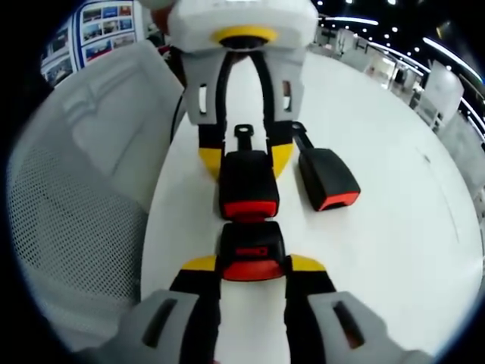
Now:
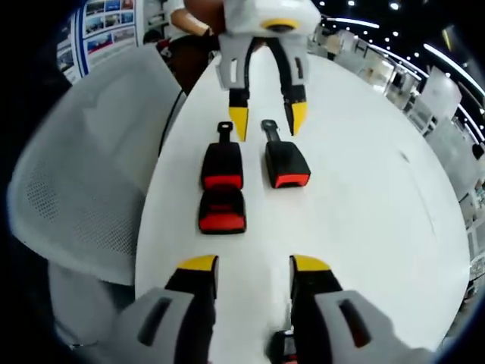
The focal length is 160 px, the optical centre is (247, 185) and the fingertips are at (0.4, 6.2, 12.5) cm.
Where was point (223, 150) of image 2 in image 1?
[245, 165]
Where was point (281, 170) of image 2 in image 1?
[328, 189]
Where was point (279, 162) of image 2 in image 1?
[323, 179]
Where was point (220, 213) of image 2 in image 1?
[254, 260]
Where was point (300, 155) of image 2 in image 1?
[344, 166]
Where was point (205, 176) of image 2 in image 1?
[224, 201]
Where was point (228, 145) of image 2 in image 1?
[251, 156]
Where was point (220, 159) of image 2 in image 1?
[242, 178]
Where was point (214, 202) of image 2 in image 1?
[241, 245]
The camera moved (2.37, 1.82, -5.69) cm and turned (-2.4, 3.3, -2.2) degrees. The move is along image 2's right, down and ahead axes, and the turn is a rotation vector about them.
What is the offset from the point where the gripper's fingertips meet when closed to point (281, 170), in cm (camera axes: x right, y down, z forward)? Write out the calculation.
In image 1: (328, 189)
Lens distortion: too large to triangulate
Estimated depth ≈ 19.1 cm
Right of the camera = (x − centre x) × depth / focal length = (281 − 247) × 19.1 / 160 = 4.1 cm
Down from the camera = (y − centre y) × depth / focal length = (170 − 185) × 19.1 / 160 = -1.8 cm
Offset = (right, down, depth) − fingertips = (4.1, -1.8, 19.1) − (0.4, 6.2, 12.5) = (3.7, -8.0, 6.6) cm
Would the fingertips close on that exact spot? no
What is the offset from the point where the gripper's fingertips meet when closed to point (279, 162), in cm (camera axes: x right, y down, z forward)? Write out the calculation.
In image 1: (323, 179)
Lens distortion: too large to triangulate
Estimated depth ≈ 20.0 cm
Right of the camera = (x − centre x) × depth / focal length = (279 − 247) × 20.0 / 160 = 4.0 cm
Down from the camera = (y − centre y) × depth / focal length = (162 − 185) × 20.0 / 160 = -2.9 cm
Offset = (right, down, depth) − fingertips = (4.0, -2.9, 20.0) − (0.4, 6.2, 12.5) = (3.6, -9.1, 7.5) cm
Would the fingertips close on that exact spot? no
